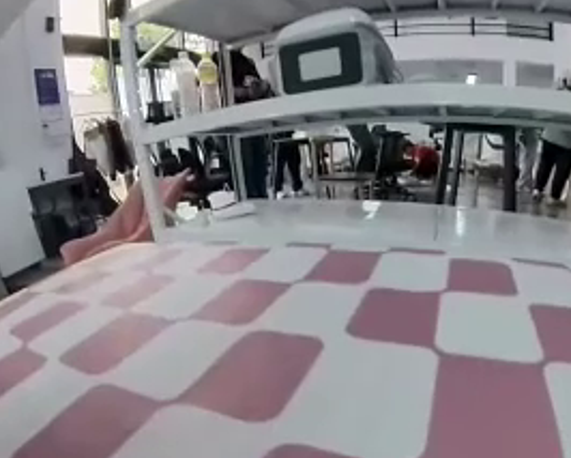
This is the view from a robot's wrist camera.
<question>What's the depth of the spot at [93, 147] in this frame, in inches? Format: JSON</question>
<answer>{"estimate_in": 175}</answer>
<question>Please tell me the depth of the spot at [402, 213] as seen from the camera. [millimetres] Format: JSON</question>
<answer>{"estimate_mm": 1196}</answer>
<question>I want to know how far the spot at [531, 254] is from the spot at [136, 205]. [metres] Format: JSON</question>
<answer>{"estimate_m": 2.19}</answer>
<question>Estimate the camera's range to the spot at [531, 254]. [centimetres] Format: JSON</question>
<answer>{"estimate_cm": 74}</answer>
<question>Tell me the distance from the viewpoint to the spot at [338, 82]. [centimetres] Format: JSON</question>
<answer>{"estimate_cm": 93}</answer>
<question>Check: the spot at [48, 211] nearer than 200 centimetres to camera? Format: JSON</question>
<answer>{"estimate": false}</answer>
